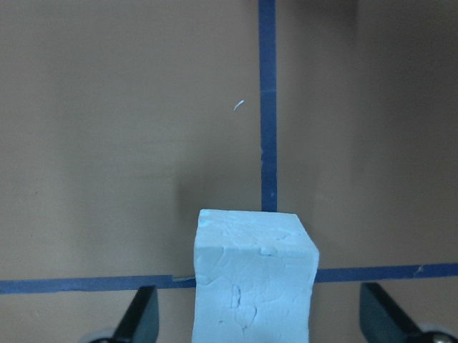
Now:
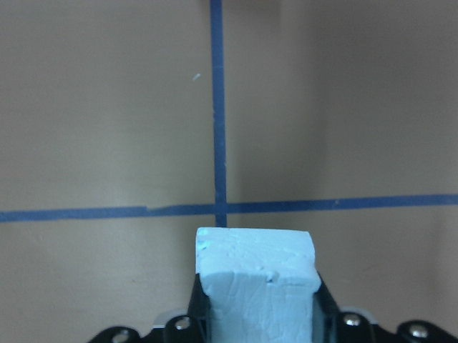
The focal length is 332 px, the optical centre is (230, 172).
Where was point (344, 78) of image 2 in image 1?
[442, 105]
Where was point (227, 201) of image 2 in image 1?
hidden
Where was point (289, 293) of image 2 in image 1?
moved
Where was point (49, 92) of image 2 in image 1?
[35, 126]
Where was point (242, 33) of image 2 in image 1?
[304, 43]
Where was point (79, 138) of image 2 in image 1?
[77, 187]
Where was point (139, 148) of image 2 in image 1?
[159, 201]
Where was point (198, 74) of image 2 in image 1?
[241, 101]
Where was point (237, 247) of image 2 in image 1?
moved
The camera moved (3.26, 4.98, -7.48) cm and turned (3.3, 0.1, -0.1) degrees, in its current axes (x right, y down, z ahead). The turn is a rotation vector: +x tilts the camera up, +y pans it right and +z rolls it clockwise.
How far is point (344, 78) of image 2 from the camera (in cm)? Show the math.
Match in image 1: (442, 105)
Lens distortion: small
Corrected for the turn = (442, 105) rotated by (-3.3, -0.1, 0.1) degrees = (439, 125)
Parallax in x = 439 − 344 = 95 px
Pixels from centre = 439 − 230 = 209 px
Depth = (focal length × move right − pixels from centre × move ahead) / parallax = (332 × 3.26 − 209 × (-7.48)) / 95 = (1082.32 − (-1563.32)) / 95 = 2645.64 / 95 = 27.8 cm
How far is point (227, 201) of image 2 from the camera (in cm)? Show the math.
Match in image 1: hidden, so can't triangulate
Estimated depth ≈ 28.6 cm
